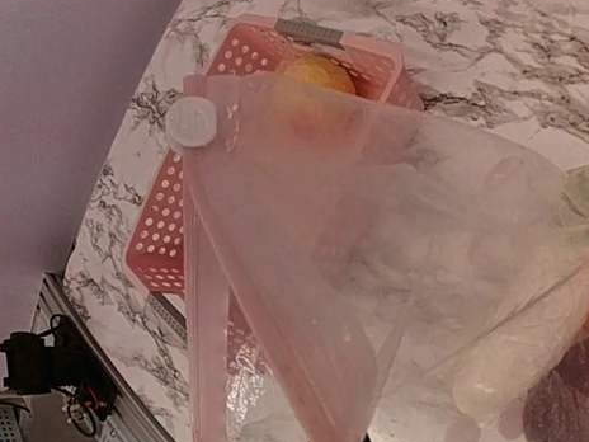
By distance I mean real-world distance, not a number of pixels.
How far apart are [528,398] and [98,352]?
0.576 meters

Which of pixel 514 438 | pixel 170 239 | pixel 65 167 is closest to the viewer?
pixel 514 438

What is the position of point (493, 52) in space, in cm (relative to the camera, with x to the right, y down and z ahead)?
(17.4, -15.0, 34.0)

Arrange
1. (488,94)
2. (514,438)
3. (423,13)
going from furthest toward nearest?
(423,13), (488,94), (514,438)

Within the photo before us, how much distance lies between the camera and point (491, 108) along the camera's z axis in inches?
13.18

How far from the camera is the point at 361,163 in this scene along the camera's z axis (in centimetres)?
34.8

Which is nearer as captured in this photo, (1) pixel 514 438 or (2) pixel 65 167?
(1) pixel 514 438

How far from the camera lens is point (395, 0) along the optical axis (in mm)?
407

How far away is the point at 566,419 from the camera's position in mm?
234

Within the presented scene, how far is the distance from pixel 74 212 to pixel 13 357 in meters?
0.317

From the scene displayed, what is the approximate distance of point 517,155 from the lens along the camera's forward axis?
0.311 m

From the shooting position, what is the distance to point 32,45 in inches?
22.24

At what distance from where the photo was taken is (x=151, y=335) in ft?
1.740

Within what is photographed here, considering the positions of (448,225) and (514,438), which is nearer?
(514,438)

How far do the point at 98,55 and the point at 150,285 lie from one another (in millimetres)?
450

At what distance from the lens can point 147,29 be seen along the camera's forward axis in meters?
0.697

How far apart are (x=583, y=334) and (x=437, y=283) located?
115mm

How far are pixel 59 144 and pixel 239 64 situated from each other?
0.413 meters

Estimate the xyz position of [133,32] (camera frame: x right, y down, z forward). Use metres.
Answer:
(-0.283, -0.325, 0.680)

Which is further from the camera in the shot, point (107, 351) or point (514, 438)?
point (107, 351)

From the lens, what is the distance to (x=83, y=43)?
2.050ft

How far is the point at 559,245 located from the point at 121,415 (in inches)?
22.77

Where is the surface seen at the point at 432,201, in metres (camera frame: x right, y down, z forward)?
(0.107, -0.015, 0.329)
